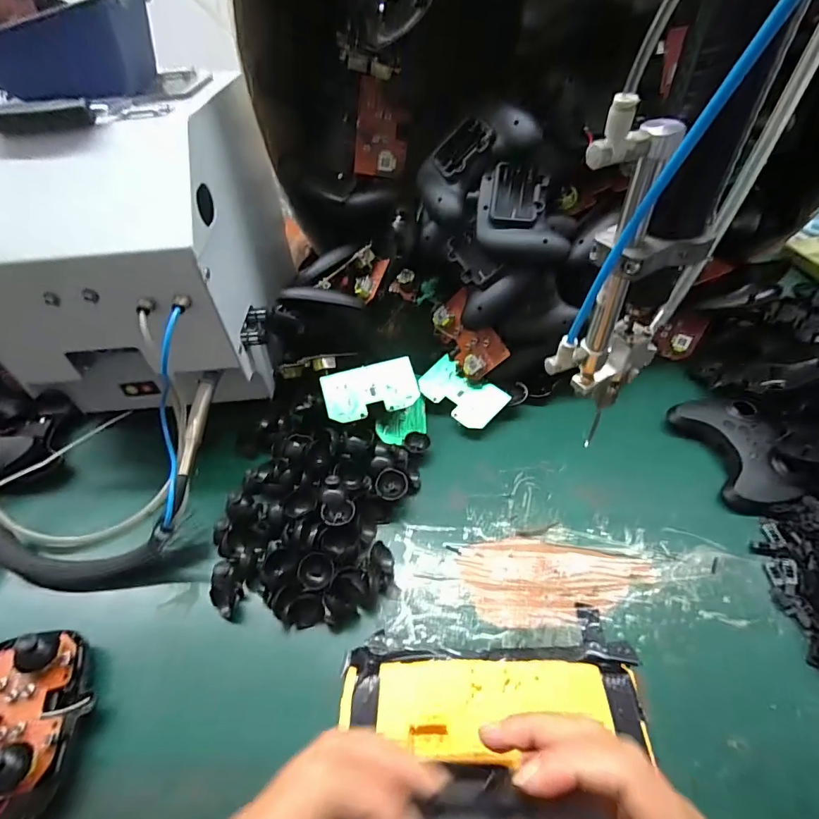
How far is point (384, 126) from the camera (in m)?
0.46
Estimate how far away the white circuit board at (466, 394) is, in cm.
47.2
